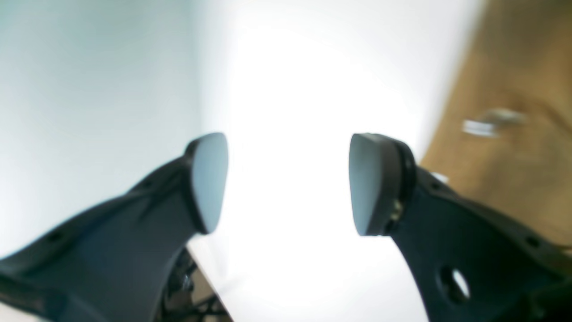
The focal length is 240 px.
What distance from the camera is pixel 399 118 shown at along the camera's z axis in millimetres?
244

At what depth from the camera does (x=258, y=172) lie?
464 mm

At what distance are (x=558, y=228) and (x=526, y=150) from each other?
6.2 cm

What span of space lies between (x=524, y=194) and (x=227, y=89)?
45.8cm

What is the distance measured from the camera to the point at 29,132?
17.03 inches

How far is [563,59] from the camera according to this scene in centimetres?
15.3

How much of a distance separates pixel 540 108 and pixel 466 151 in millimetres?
54

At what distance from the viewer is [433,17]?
0.656ft

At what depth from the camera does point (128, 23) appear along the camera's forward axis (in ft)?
1.403

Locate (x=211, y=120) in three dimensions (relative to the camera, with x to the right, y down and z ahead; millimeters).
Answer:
(-179, -99, 550)

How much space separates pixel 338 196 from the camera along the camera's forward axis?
32.8 cm

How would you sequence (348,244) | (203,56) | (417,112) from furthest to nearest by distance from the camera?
1. (203,56)
2. (348,244)
3. (417,112)

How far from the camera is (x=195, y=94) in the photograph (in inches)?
20.90

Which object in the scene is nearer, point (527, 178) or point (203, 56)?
point (527, 178)

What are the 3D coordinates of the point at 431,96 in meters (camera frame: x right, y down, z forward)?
(0.126, -0.060, 0.216)

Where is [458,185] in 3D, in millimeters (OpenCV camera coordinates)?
(149, 20, 215)

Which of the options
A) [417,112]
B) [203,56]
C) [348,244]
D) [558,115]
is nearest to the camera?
[558,115]

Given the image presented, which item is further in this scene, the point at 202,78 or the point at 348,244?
the point at 202,78

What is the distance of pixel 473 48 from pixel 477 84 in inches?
1.12

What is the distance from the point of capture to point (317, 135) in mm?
331

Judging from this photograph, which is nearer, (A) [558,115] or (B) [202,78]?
(A) [558,115]

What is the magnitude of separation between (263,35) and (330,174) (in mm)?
228

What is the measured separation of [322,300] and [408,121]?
1.049 ft
